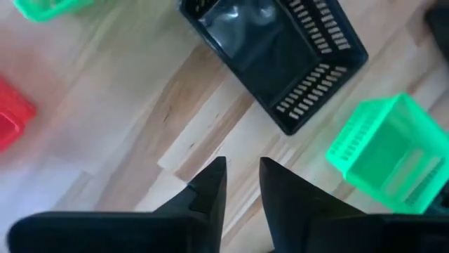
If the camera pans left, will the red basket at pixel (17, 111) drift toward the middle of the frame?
yes

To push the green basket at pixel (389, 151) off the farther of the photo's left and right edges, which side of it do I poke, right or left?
right

